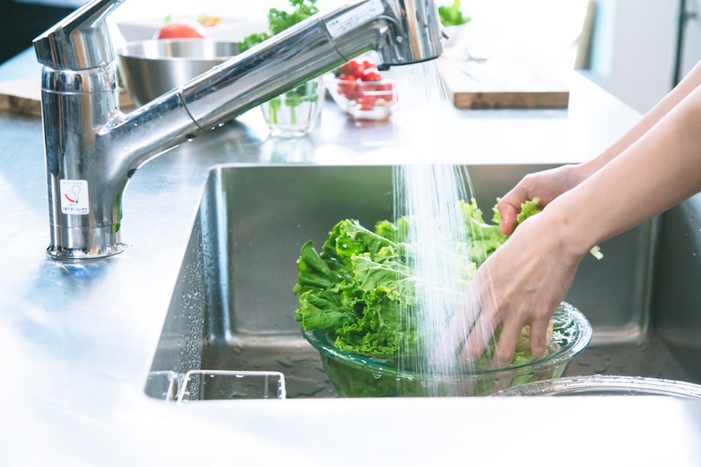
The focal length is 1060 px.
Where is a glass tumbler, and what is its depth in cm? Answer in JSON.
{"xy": [295, 110], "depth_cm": 141.6}
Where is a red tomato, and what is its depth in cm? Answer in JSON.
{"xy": [179, 32], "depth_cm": 167.0}
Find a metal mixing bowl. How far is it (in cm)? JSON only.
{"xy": [168, 63], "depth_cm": 141.3}
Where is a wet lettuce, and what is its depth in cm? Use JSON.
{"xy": [380, 282], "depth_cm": 105.2}
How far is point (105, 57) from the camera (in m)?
1.00
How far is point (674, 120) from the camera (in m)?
0.92
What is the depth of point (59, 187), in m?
1.01
